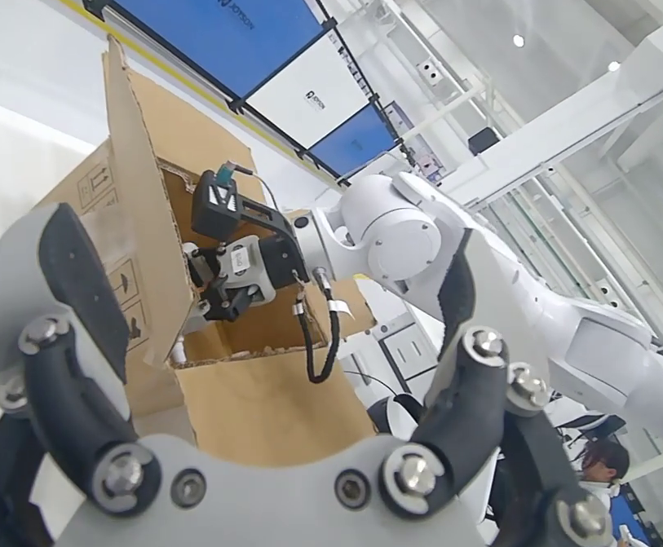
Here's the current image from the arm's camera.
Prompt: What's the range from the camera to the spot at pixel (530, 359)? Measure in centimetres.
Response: about 10 cm

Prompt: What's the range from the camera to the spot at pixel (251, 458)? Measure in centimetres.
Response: about 31 cm

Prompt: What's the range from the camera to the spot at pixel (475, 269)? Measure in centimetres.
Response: about 11 cm

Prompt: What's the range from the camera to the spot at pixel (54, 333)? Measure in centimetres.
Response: about 7 cm

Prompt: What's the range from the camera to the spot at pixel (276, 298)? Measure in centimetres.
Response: about 58 cm

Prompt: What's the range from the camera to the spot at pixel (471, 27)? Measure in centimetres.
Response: about 603 cm

